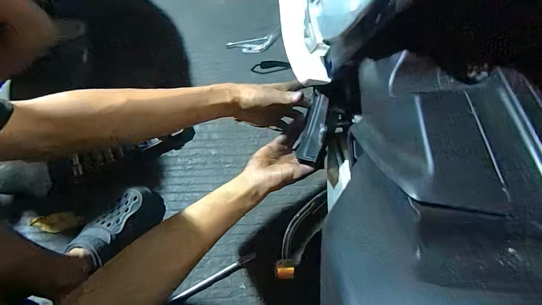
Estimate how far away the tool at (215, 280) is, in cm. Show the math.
Edge pixels: (168, 304), (255, 255)
Physical span across the view ≈ 20.7 cm
Span in pixels = √((255 - 168)² + (304 - 255)²) = 100 px
Focal length ≈ 260 px
Distance = focal length · physical span / span in pixels = 260 · 20.7 / 100 = 53.8 cm
